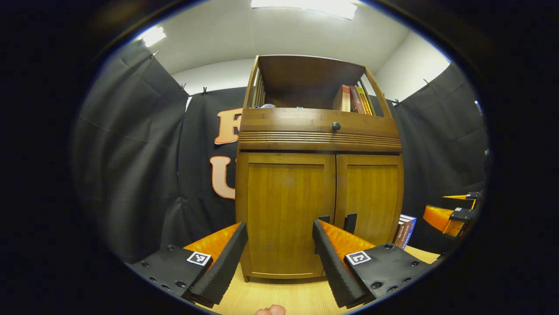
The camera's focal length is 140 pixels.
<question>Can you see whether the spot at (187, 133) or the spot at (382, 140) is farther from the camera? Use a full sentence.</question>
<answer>Comparing how far the spot at (187, 133) and the spot at (382, 140) are from the camera, the farther is the spot at (187, 133).</answer>
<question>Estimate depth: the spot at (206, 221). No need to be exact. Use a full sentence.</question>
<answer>The z-distance from the camera to the spot at (206, 221) is 0.86 m.</answer>
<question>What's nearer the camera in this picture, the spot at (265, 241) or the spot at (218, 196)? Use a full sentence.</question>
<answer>In this photo, of the spot at (265, 241) and the spot at (218, 196), the one closer to the camera is the spot at (265, 241).</answer>
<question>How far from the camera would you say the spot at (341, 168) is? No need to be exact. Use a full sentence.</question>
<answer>The distance from the camera to the spot at (341, 168) is 0.37 m.</answer>
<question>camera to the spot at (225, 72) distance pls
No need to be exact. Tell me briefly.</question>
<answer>The depth of the spot at (225, 72) is 1.47 m.</answer>
